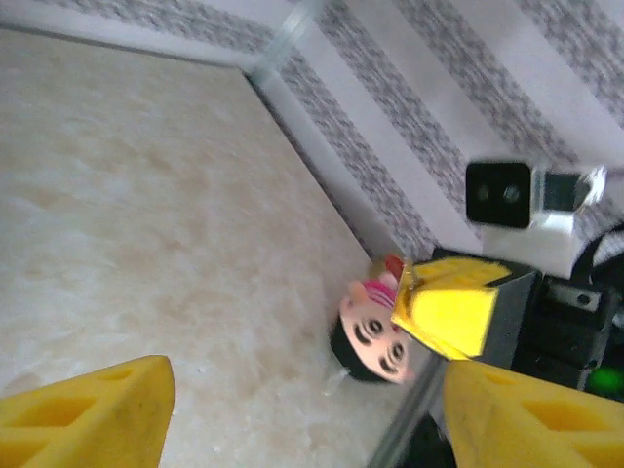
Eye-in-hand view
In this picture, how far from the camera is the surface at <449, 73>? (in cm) 67.8 centimeters
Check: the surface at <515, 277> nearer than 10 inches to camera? yes
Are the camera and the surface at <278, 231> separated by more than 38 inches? no
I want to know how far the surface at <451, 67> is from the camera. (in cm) 67.4 centimeters
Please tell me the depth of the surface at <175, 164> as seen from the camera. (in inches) 21.5 inches
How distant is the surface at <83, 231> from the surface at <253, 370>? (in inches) 9.5 inches
